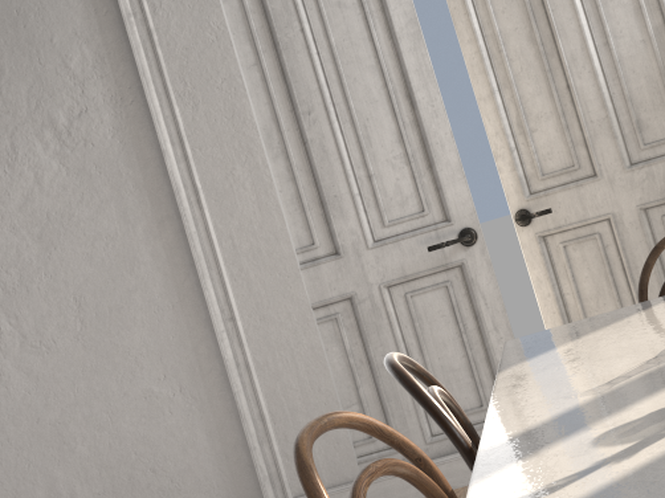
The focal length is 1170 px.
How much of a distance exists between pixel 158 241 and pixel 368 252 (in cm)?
91

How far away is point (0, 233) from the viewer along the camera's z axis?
207 inches

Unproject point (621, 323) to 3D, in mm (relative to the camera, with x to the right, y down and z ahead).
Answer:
(640, 167, 2572)

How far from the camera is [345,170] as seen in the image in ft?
16.3

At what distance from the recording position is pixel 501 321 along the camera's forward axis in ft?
16.1

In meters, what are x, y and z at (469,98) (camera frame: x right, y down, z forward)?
(5.39, -5.91, 45.74)

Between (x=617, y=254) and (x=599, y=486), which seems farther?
(x=617, y=254)

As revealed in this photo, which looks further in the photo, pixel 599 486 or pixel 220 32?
pixel 220 32

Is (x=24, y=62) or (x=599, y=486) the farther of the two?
(x=24, y=62)

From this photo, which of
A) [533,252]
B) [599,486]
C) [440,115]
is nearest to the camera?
[599,486]

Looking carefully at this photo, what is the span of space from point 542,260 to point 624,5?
1.18 m

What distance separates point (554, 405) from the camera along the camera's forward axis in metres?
1.91

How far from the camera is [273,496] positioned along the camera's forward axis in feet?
16.7

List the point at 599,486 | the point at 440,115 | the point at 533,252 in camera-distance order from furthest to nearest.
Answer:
the point at 533,252 > the point at 440,115 > the point at 599,486

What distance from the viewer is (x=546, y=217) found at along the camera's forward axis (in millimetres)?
5166

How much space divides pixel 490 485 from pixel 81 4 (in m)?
4.04

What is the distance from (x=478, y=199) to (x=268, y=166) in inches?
1650

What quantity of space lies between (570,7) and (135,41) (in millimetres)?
1866

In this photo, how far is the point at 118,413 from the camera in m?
5.20

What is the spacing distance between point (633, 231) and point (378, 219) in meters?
1.10

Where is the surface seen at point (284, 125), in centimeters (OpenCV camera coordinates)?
(-21, -53, 503)

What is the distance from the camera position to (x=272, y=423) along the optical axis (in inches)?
200

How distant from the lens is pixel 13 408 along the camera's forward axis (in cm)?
529
